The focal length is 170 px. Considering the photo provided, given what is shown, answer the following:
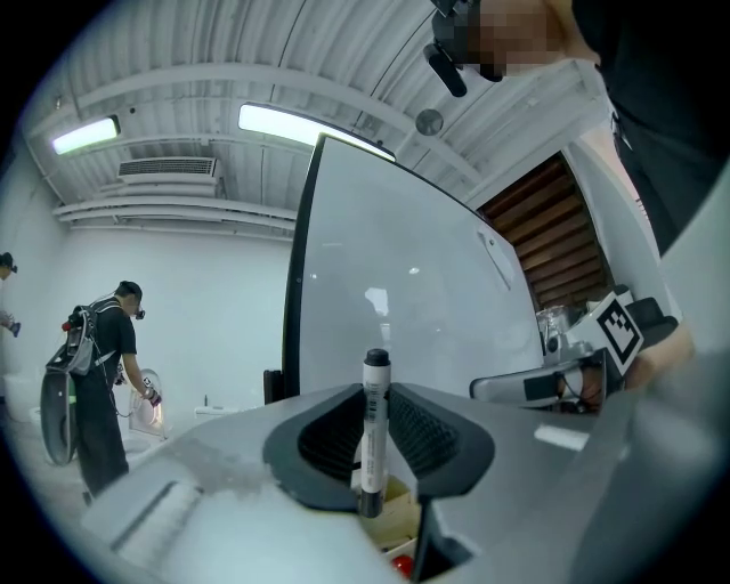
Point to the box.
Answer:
[396, 503]

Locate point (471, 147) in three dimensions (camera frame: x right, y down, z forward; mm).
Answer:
(1017, -1453, 1241)

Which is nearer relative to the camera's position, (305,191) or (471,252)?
(305,191)

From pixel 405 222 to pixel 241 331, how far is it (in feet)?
6.226

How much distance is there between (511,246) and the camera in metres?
0.866

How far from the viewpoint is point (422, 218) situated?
42.1 centimetres

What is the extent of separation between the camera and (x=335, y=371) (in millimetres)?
207

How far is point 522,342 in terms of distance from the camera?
1.729 ft

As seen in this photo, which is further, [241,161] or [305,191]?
[241,161]

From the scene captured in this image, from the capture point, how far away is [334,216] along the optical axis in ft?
0.934

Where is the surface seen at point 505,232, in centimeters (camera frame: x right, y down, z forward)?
(185.0, -84.1, 189.0)

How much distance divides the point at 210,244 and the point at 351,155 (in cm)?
219.9

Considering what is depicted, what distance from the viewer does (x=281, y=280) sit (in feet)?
6.132

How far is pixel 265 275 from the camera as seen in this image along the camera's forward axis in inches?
70.68

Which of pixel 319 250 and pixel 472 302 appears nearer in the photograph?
pixel 319 250

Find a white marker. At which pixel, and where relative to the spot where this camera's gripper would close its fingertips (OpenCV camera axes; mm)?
(375, 439), offset (-3, 44, -16)

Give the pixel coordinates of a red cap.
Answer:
[399, 565]

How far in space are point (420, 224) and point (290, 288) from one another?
0.347 meters

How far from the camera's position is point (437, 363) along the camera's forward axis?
0.291 metres

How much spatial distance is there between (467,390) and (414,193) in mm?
524
